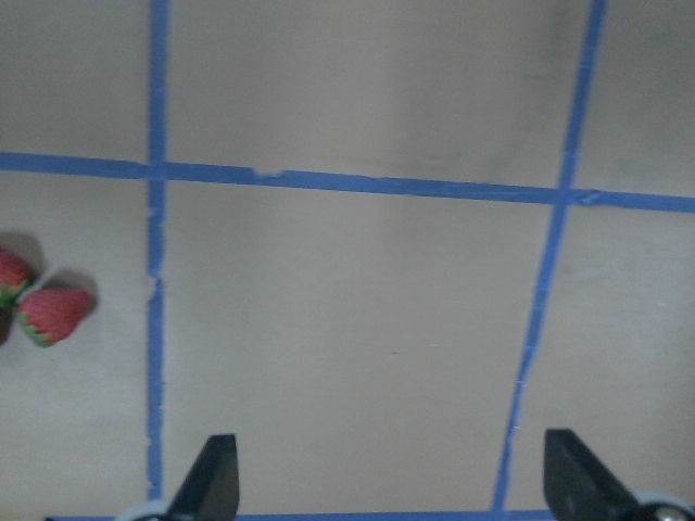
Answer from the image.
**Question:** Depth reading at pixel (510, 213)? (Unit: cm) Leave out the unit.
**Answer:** 31.5

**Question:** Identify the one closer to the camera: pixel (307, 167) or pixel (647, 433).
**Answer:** pixel (307, 167)

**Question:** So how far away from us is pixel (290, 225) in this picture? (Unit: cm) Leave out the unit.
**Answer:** 30.1

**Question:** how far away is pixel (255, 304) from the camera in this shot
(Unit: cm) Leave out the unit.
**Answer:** 31.1

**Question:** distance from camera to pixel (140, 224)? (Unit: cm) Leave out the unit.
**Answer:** 29.1

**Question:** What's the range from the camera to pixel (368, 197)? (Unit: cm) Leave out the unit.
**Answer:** 30.2

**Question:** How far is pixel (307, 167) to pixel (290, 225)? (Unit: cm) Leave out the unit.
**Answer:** 3.6

